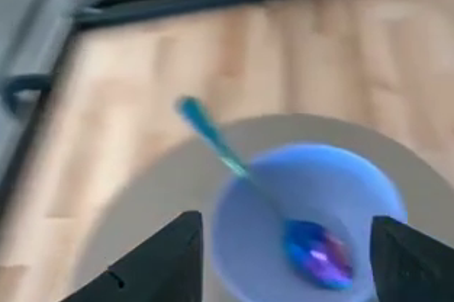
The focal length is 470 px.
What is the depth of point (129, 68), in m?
0.642
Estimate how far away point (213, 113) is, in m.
0.554
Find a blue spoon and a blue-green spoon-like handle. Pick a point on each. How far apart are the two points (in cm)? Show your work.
Blue spoon: pixel (318, 251), depth ≈ 38.5 cm
Blue-green spoon-like handle: pixel (192, 109), depth ≈ 39.2 cm
Difference in the image plane ≈ 15.7 cm
Depth difference = 39.2 - 38.5 = 0.7 cm
Distance = sqrt(difference in the image plane^2 + depth difference^2) = sqrt(15.7^2 + 0.7^2) = 15.7 cm
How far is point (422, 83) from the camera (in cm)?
51.6
